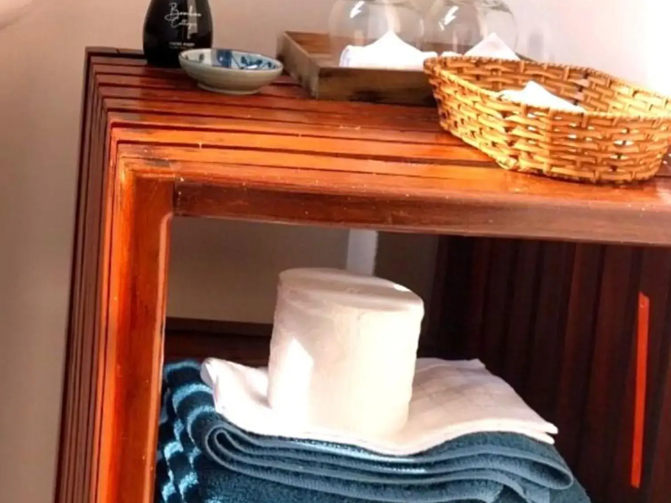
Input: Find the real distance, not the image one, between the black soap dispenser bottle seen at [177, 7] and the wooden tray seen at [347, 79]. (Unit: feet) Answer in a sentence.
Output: Taking depth into account, the black soap dispenser bottle seen at [177, 7] and the wooden tray seen at [347, 79] are 0.7 ft apart.
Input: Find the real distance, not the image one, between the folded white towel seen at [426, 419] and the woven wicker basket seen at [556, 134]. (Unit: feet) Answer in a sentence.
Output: Taking depth into account, the folded white towel seen at [426, 419] and the woven wicker basket seen at [556, 134] are 0.9 ft apart.
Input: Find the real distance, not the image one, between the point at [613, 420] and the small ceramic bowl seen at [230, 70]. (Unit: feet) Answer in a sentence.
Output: Taking depth into account, the point at [613, 420] and the small ceramic bowl seen at [230, 70] are 1.6 ft apart.
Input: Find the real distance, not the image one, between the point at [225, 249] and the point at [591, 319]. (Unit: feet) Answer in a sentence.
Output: Taking depth into account, the point at [225, 249] and the point at [591, 319] are 1.7 ft apart.
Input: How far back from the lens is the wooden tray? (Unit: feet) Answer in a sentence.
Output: Measured from the camera, the wooden tray is 5.3 ft away.
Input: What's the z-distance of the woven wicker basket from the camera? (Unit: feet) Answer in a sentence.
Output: The woven wicker basket lies at roughly 4.4 ft from the camera.
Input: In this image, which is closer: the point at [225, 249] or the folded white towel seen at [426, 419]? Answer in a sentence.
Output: Comparing the point at [225, 249] and the folded white towel seen at [426, 419], the smaller distance from the camera belongs to the folded white towel seen at [426, 419].
